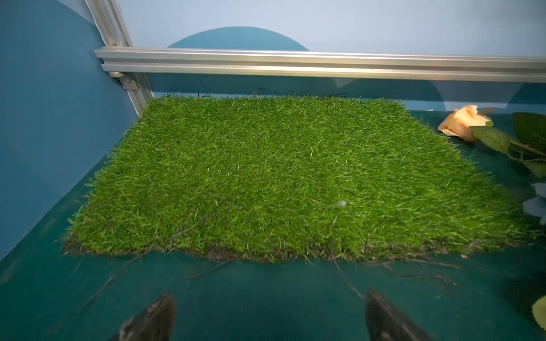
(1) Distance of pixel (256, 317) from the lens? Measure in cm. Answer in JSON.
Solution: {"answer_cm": 14.1}
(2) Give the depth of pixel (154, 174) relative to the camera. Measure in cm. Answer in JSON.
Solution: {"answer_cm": 22.5}
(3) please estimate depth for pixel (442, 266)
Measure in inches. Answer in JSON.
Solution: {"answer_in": 6.5}
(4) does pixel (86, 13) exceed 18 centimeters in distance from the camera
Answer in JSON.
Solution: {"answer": true}
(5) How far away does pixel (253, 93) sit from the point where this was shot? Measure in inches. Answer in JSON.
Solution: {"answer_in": 14.4}
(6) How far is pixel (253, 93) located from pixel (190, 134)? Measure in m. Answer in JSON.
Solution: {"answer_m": 0.155}
